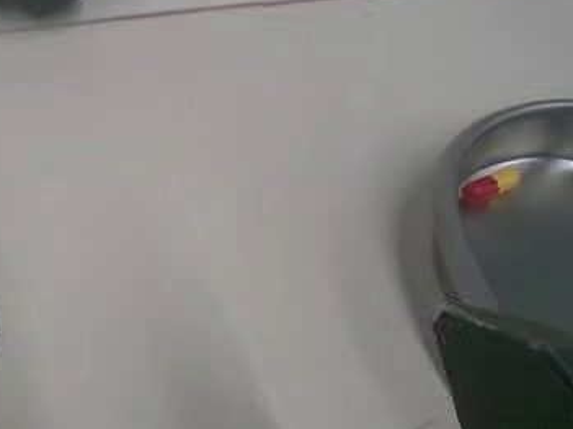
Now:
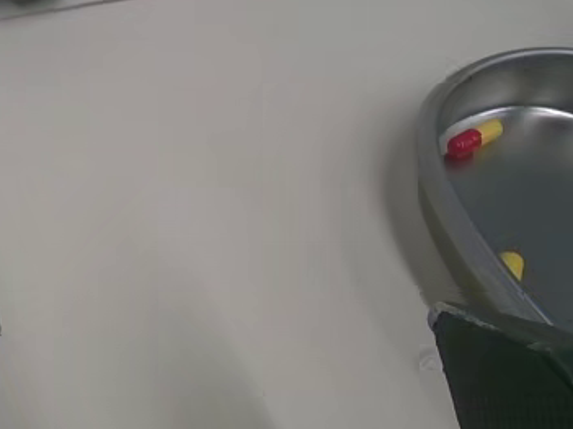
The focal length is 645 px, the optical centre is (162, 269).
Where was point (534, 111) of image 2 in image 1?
[560, 164]
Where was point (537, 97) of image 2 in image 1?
[565, 149]
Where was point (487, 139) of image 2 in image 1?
[503, 188]
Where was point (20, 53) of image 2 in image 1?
[29, 68]
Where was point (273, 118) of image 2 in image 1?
[286, 154]
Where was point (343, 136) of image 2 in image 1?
[358, 179]
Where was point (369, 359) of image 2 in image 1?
[367, 427]
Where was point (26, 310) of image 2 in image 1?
[11, 348]
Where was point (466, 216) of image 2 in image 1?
[480, 280]
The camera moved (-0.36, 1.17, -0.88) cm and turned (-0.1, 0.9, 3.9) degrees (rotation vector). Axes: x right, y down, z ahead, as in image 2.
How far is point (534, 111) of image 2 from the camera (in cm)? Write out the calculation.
In image 1: (560, 164)
Lens distortion: too large to triangulate
Depth: about 23.2 cm
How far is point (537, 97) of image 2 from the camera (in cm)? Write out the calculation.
In image 1: (565, 149)
Lens distortion: too large to triangulate
Depth: about 23.2 cm
